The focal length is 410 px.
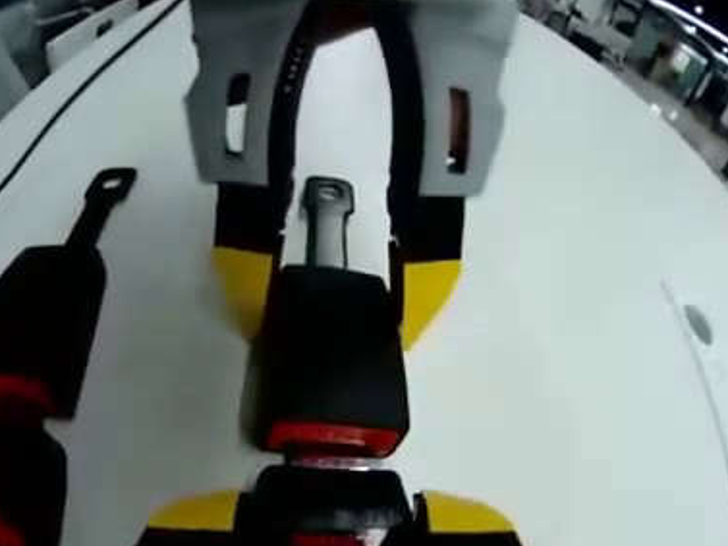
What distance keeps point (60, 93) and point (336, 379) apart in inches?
14.42

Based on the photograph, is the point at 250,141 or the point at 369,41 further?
the point at 369,41

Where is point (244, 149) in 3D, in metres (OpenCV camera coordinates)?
(-0.032, -0.035, 0.107)

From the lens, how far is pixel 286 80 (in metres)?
0.104

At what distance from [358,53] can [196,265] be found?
1.185 ft

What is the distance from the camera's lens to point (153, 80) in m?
0.304

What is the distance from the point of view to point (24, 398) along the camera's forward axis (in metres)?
0.099

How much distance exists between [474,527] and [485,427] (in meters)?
0.085

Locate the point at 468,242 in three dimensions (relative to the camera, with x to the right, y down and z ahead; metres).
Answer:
(0.062, -0.019, 0.237)

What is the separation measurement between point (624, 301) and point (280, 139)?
0.823 feet

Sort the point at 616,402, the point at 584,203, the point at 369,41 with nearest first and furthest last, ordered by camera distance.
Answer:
1. the point at 616,402
2. the point at 584,203
3. the point at 369,41

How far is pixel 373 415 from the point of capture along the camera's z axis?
0.122m

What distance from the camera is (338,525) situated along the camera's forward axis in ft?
0.310

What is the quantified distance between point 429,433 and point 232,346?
8.8cm

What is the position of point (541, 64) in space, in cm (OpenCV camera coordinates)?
(35.0, -40.5, 66.4)

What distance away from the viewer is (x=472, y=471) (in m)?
0.147

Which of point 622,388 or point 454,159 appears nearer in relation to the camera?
point 454,159

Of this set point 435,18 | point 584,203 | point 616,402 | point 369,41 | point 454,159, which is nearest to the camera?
point 435,18

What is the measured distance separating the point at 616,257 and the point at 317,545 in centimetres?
29.4

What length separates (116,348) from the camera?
5.68 inches

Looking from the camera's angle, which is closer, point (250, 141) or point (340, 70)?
point (250, 141)

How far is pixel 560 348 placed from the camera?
201 mm

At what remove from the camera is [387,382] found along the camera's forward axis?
132mm
